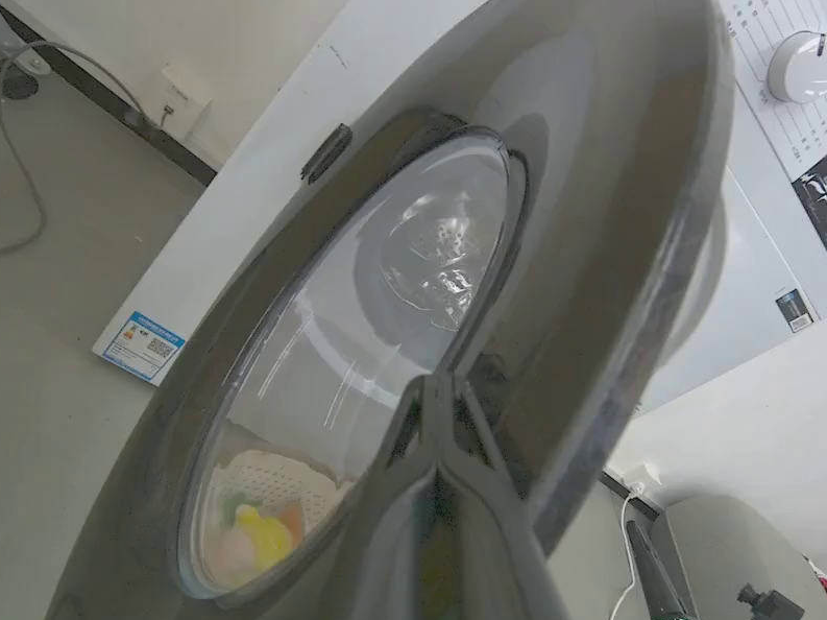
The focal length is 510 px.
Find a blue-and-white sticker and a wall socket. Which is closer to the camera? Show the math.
Blue-and-white sticker: at (143, 346), depth ≈ 67.6 cm
Wall socket: at (175, 100), depth ≈ 96.4 cm
Depths: 67.6 < 96.4
Closer: blue-and-white sticker
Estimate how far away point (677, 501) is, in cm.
167.8
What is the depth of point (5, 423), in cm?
56.1
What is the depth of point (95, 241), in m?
0.75
